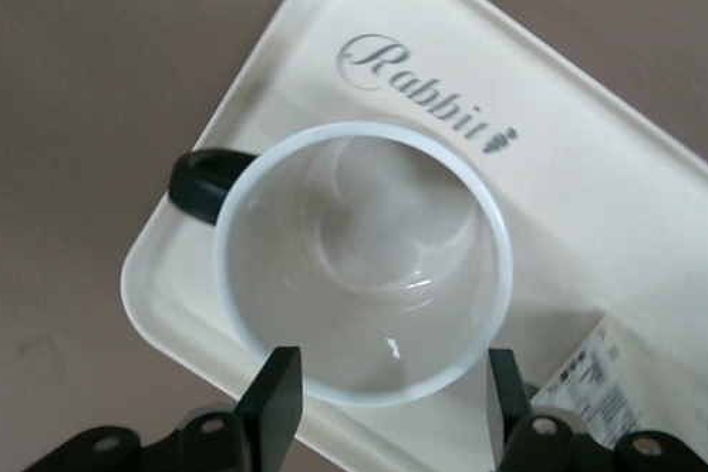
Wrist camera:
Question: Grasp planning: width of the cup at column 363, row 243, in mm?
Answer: Best guess: 91 mm.

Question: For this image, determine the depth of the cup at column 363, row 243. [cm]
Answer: 25.8 cm, roughly.

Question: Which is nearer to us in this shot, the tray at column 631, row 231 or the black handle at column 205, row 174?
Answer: The black handle is closer to the camera.

